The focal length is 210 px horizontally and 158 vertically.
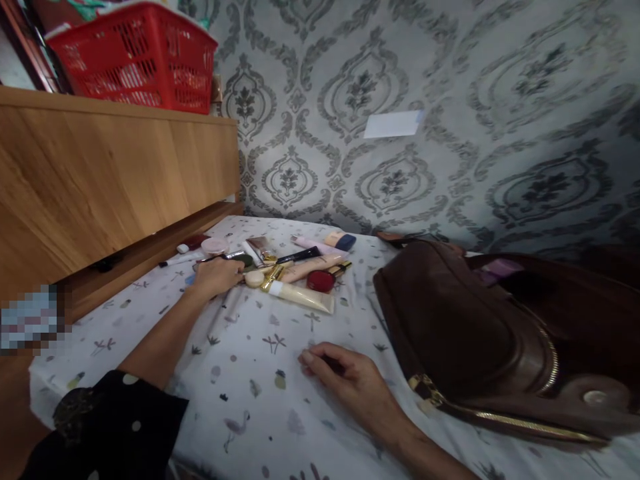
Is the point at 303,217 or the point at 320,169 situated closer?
the point at 320,169

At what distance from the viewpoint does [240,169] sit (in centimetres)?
80.5

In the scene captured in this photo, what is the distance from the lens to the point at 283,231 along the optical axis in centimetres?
68.2

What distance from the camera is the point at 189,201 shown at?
0.525 meters

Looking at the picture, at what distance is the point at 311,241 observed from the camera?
611 mm

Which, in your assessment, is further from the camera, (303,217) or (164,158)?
(303,217)

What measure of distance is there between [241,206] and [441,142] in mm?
689

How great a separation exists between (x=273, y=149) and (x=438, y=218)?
2.192 ft

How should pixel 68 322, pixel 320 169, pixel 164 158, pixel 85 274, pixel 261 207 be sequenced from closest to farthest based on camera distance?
pixel 68 322 → pixel 85 274 → pixel 164 158 → pixel 320 169 → pixel 261 207

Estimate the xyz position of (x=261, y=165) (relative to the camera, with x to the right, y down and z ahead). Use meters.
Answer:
(-0.218, -0.385, 0.794)

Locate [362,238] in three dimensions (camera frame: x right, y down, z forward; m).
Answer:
(0.116, -0.006, 0.733)

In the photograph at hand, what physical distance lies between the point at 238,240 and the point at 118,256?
320 mm

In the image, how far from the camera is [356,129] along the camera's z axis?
0.734 m

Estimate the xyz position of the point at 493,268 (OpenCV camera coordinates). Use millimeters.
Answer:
(264, 62, 474)

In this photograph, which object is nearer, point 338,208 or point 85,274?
point 85,274

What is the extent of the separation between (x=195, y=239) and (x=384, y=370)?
537 millimetres

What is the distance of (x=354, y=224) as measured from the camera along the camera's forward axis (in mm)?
959

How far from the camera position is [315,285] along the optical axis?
45.8cm

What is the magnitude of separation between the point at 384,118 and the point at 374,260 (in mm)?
551

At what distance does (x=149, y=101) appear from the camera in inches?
15.61

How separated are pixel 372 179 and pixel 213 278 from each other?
0.716 m

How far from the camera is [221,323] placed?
1.088 ft

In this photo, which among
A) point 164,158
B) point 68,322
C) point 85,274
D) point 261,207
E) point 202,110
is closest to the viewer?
point 68,322
